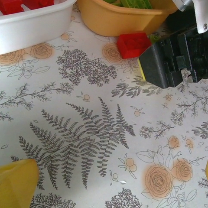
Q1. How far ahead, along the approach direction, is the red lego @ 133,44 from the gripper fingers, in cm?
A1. 20.3

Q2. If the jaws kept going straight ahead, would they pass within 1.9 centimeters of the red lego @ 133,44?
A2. No.

